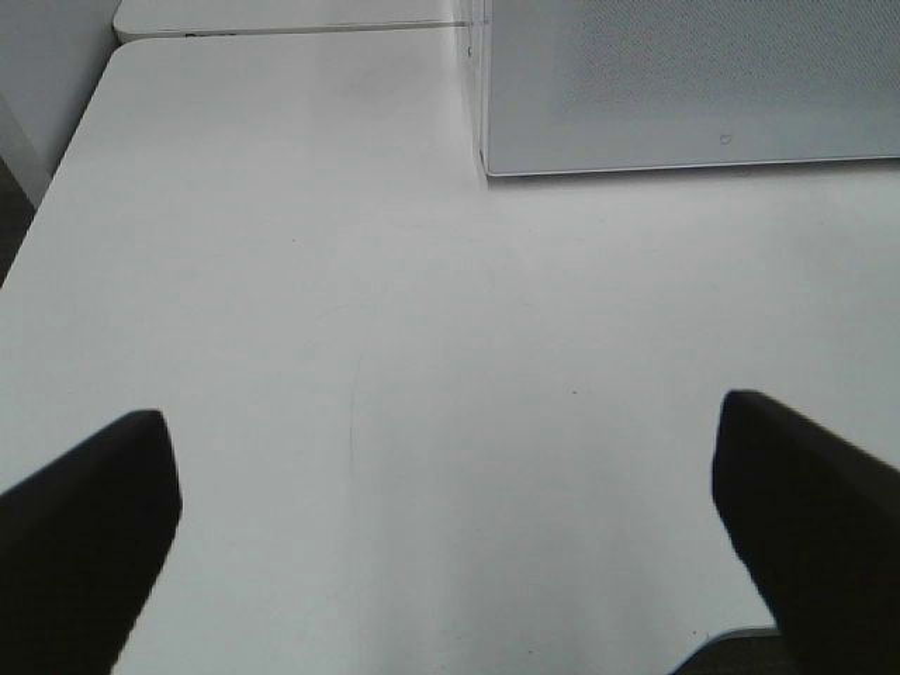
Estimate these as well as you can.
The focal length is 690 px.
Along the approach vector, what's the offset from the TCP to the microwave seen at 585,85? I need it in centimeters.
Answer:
39.2 cm.
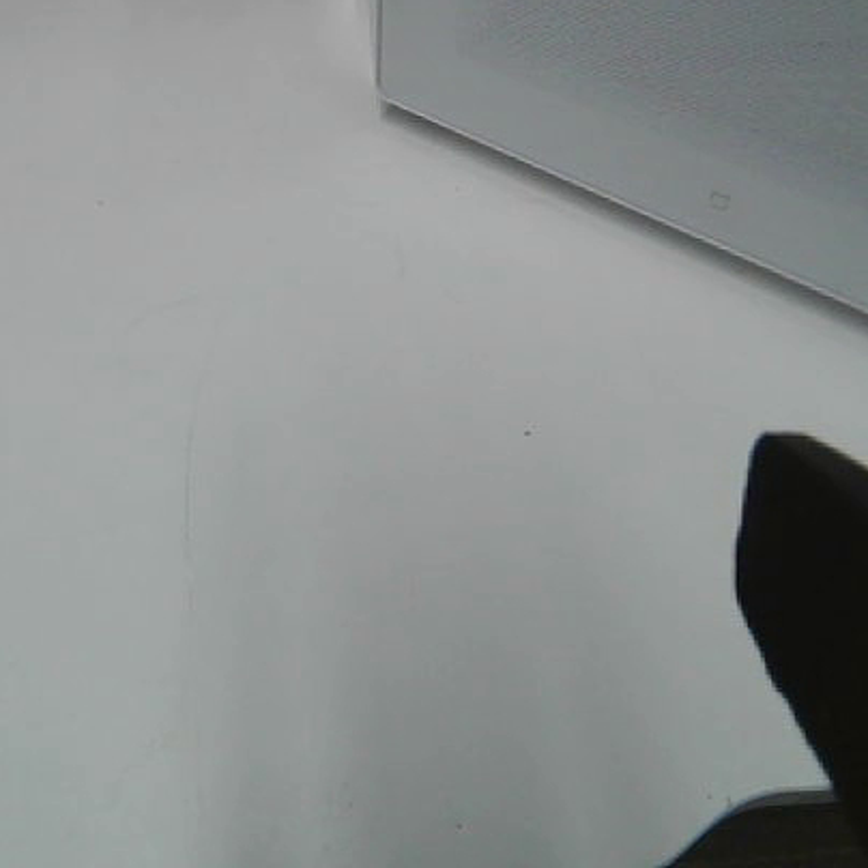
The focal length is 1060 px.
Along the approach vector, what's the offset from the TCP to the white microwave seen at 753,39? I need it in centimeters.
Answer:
28.5 cm.
